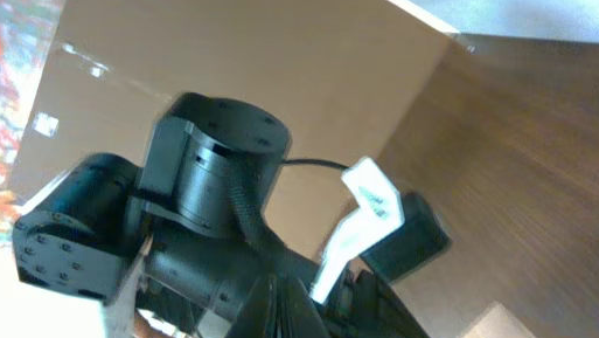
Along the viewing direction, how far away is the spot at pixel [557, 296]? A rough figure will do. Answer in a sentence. The spot at pixel [557, 296] lies at roughly 37 cm from the camera.
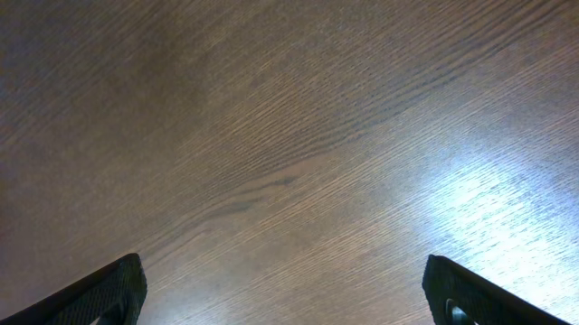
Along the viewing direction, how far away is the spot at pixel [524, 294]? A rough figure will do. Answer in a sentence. The spot at pixel [524, 294] lies at roughly 27 cm from the camera.
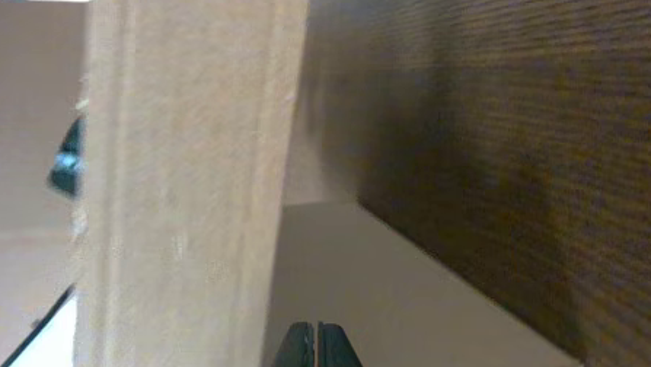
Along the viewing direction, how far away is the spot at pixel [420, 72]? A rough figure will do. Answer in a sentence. The spot at pixel [420, 72] lies at roughly 23 cm from the camera.
